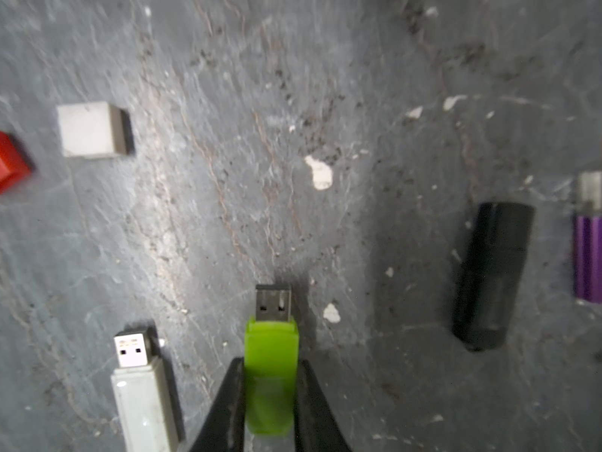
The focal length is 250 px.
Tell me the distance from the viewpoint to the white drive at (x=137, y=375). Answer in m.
It's roughly 0.095 m from the lens.

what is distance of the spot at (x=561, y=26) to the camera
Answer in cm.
Maybe 9.7 cm.

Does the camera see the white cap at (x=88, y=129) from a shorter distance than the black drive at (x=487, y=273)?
Yep.

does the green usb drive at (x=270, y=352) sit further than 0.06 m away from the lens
Yep.

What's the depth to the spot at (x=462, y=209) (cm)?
Depth: 10.3 cm.

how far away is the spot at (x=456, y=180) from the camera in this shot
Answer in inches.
Estimated at 4.0 in.

